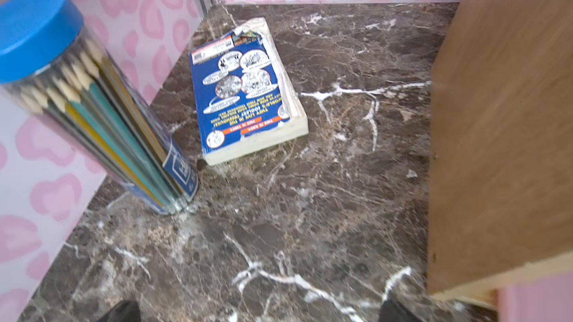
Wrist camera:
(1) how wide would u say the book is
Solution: About 12.6cm.
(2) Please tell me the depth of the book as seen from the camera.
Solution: About 31.2cm.
